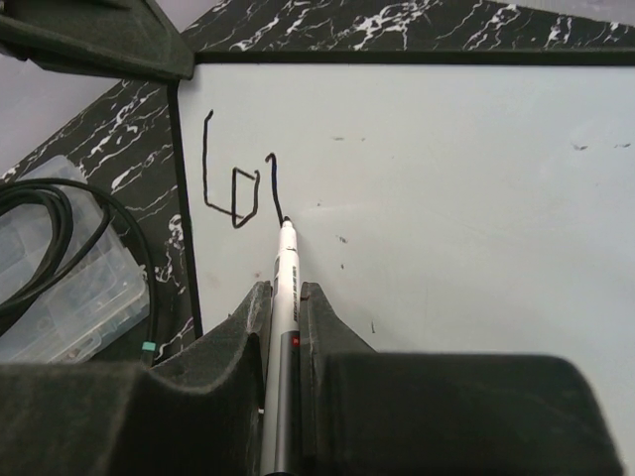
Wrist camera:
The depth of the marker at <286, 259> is 16.9 cm.
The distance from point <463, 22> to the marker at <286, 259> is 44.2 cm.
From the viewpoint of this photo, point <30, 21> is 16.5 cm away.
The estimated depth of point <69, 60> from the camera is 19.6 cm.
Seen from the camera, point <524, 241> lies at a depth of 17.2 cm.
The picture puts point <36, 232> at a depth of 35.9 cm.
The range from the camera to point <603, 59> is 14.5 cm.
